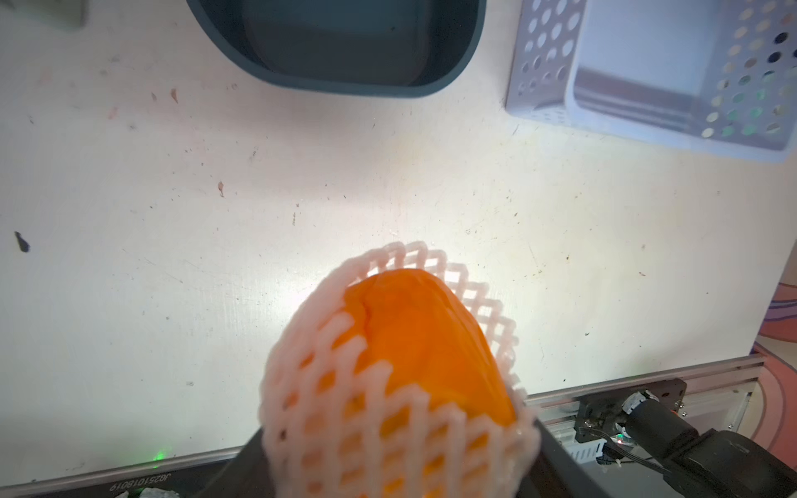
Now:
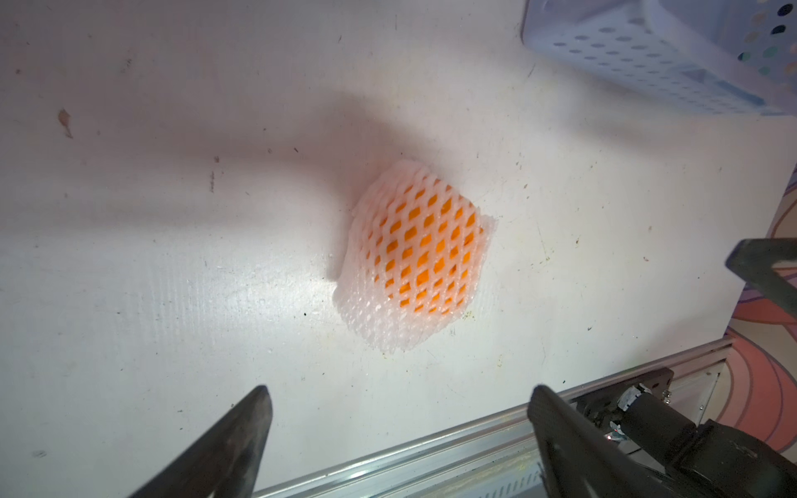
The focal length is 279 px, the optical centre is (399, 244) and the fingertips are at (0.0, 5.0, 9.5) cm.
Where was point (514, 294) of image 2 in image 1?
[511, 300]
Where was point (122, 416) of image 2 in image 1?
[234, 365]
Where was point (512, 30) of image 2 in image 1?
[498, 103]
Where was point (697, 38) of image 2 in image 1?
[615, 121]
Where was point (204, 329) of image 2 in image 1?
[284, 313]
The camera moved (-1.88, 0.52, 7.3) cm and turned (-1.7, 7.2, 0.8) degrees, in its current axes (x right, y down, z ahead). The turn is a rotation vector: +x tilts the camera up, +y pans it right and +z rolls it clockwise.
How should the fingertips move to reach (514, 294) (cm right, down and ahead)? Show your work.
Match in image 1: (511, 300)
Lens distortion: small
Without the rotation = (511, 300) rotated by (1.7, -7.2, -0.8) degrees = (472, 288)
Disparity in x = 472 - 514 = -42 px
Pixels from centre = 472 - 399 = 73 px
Depth = (focal length * move right - pixels from centre * move ahead) / disparity = (279 * (-1.88) - 73 * 7.3) / (-42) = (-524.52 - 532.9) / (-42) = -1057.42 / (-42) = 25.2 cm
Right of the camera: about 10.4 cm
Down from the camera: about 4.2 cm
From the fingertips = (right, down, depth) - fingertips = (10.4, 4.2, 25.2) - (0.0, 5.0, 9.5) = (10.4, -0.8, 15.7) cm
Would the fingertips close on that exact spot? no
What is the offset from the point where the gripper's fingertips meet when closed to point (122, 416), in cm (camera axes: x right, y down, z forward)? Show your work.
Match in image 1: (234, 365)
Lens distortion: small
Without the rotation = (234, 365) rotated by (1.7, -7.2, -0.8) degrees = (187, 368)
Disparity in x = 187 - 122 = 65 px
Pixels from centre = 187 - 399 = -212 px
Depth = (focal length * move right - pixels from centre * move ahead) / disparity = (279 * (-1.88) - (-212) * 7.3) / 65 = (-524.52 - (-1547.6)) / 65 = 1023.08 / 65 = 15.7 cm
Right of the camera: about -15.7 cm
Down from the camera: about 9.1 cm
From the fingertips = (right, down, depth) - fingertips = (-15.7, 9.1, 15.7) - (0.0, 5.0, 9.5) = (-15.7, 4.1, 6.2) cm
Would the fingertips close on that exact spot? no
